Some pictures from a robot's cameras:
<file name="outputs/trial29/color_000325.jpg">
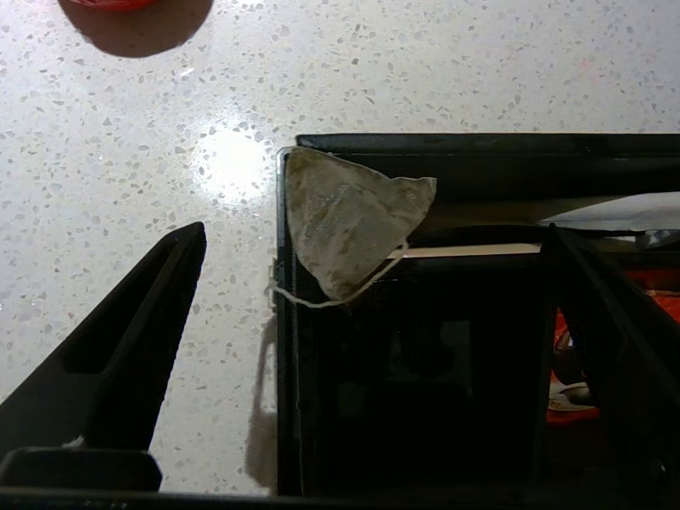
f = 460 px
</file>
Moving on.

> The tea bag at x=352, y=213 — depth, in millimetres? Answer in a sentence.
The camera sees the tea bag at x=352, y=213 at a depth of 110 mm.
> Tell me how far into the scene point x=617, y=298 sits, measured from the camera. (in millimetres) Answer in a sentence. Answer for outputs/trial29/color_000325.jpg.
The camera sees point x=617, y=298 at a depth of 93 mm.
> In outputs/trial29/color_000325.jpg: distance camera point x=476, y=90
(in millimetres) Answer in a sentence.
Point x=476, y=90 has a depth from the camera of 231 mm.
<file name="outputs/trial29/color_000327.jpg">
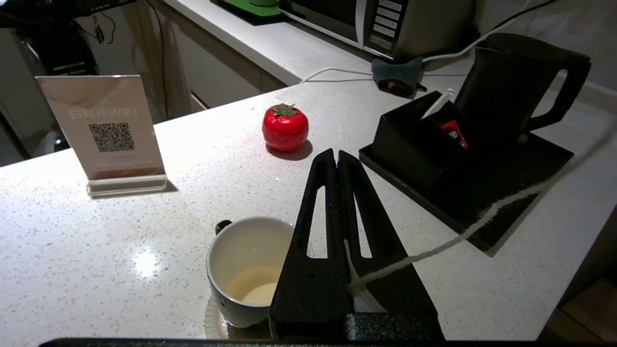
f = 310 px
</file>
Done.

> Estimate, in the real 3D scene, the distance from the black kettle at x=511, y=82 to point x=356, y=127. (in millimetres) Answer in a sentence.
The 3D distance between the black kettle at x=511, y=82 and point x=356, y=127 comes to 261 mm.
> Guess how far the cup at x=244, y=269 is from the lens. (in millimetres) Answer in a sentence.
In this image, the depth of the cup at x=244, y=269 is roughly 324 mm.
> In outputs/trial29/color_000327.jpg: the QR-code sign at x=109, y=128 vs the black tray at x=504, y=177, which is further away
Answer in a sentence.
Of the QR-code sign at x=109, y=128 and the black tray at x=504, y=177, the one with the larger depth is the black tray.
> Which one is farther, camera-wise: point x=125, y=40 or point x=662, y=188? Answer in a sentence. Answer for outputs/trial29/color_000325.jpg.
Between point x=662, y=188 and point x=125, y=40, the one that lies farther from the camera is point x=125, y=40.
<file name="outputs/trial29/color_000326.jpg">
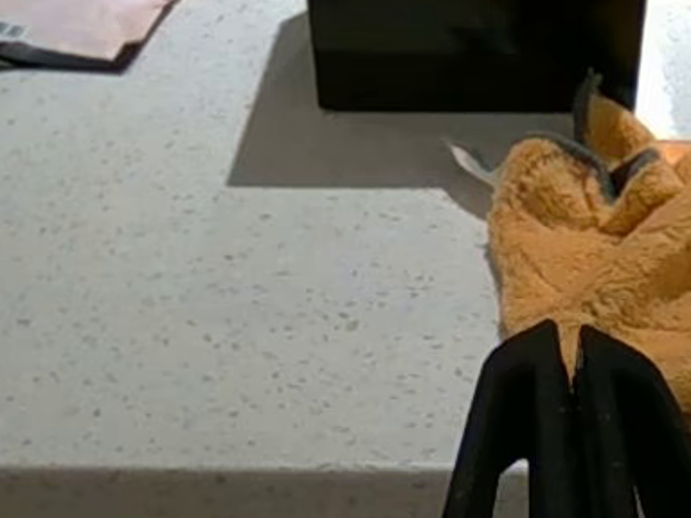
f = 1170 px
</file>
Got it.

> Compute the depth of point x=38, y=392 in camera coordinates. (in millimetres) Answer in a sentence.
The estimated depth of point x=38, y=392 from the camera is 368 mm.
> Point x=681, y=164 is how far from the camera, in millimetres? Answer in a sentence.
The estimated depth of point x=681, y=164 from the camera is 415 mm.
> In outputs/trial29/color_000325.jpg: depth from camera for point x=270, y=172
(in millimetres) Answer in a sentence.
The depth of point x=270, y=172 is 221 mm.
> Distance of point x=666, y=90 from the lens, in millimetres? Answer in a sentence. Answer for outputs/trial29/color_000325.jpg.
The z-distance from the camera to point x=666, y=90 is 239 mm.
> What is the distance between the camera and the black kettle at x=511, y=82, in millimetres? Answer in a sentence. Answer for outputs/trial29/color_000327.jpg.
Measured from the camera, the black kettle at x=511, y=82 is 493 mm away.
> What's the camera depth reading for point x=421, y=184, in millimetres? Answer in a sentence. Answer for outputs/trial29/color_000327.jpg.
Point x=421, y=184 sits 462 mm from the camera.
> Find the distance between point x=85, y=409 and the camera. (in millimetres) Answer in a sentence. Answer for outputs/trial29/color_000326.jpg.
Point x=85, y=409 sits 360 mm from the camera.
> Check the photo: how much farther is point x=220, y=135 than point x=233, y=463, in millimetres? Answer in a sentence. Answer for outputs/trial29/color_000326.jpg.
The depth gap between point x=233, y=463 and the farther point x=220, y=135 is 163 mm.
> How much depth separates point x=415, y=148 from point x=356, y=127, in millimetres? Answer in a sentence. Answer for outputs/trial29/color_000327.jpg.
Measured from the camera, point x=356, y=127 sits behind point x=415, y=148 by 164 mm.
